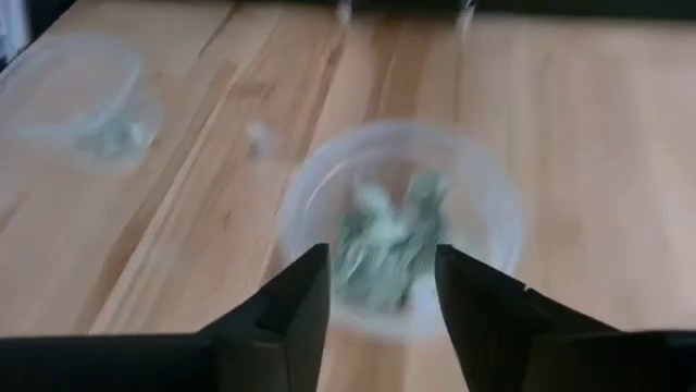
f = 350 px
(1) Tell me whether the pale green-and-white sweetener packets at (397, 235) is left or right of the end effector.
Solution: right
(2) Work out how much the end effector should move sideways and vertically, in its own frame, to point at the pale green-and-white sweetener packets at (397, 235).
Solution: 1.3 cm to the right, 3.2 cm down
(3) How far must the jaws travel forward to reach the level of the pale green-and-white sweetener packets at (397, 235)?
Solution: approximately 7.9 cm
